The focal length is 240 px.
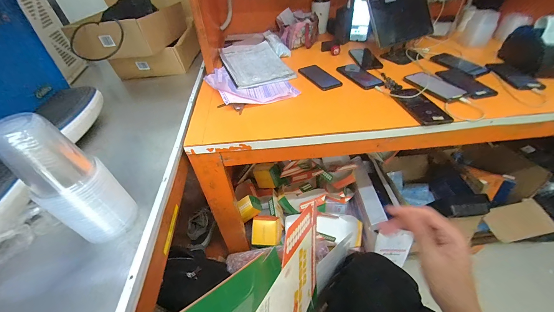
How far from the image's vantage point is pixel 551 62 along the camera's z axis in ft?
2.23

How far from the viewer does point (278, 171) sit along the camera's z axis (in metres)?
1.05

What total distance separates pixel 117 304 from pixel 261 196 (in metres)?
0.75

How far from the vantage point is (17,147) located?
0.927ft

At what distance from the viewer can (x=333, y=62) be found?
839mm

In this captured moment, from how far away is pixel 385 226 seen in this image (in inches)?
11.45

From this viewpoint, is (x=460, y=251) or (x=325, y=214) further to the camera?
(x=325, y=214)

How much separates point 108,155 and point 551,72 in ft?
4.11

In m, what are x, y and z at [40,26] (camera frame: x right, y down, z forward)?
(-0.771, -0.420, 0.770)

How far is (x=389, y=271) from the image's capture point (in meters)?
0.41

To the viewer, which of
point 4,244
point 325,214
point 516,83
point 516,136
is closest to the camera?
point 4,244

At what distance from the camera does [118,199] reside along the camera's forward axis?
1.331ft

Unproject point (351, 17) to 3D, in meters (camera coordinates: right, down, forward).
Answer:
(0.298, -0.555, 0.950)

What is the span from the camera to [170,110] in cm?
66.5

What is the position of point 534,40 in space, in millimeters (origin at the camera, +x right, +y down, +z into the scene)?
(786, -353, 722)

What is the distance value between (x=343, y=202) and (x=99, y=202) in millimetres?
948

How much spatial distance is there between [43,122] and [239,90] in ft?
1.64

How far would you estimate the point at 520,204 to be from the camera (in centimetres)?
91.9

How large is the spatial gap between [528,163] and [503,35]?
71.6 centimetres

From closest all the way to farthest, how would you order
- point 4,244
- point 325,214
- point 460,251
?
point 460,251, point 4,244, point 325,214

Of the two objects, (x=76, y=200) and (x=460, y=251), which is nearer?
(x=460, y=251)

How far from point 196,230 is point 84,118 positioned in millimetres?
721

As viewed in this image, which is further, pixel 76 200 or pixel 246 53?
pixel 246 53
